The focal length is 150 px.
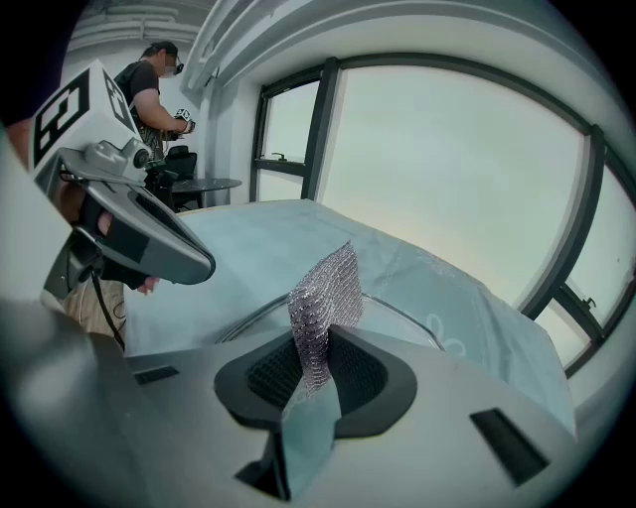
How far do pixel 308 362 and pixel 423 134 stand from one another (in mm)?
1021

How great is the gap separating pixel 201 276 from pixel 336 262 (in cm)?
10.6

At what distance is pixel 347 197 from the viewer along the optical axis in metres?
1.007

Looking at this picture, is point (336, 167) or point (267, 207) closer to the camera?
point (267, 207)

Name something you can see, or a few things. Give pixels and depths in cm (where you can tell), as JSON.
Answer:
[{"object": "person", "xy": [150, 84]}, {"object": "silvery mesh scrubber", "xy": [324, 299]}, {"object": "dark round table", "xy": [203, 184], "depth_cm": 105.6}]

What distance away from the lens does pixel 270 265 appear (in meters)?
0.277

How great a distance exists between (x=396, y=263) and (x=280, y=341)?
1.233ft

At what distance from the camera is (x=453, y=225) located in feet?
2.052

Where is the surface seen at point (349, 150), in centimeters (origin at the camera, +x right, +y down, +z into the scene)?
(20.6, -68.9, 88.2)

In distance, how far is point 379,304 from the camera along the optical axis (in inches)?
9.30

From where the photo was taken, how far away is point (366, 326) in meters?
0.195

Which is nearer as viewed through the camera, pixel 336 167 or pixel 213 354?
pixel 213 354

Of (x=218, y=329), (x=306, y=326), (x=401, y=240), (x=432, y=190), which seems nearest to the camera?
(x=306, y=326)

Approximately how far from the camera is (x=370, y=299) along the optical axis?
0.242 m

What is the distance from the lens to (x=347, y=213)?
1.047m

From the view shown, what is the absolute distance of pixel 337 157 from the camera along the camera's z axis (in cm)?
95.5

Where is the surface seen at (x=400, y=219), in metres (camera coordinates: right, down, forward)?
(0.487, -0.197, 0.814)

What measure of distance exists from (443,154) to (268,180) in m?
1.529
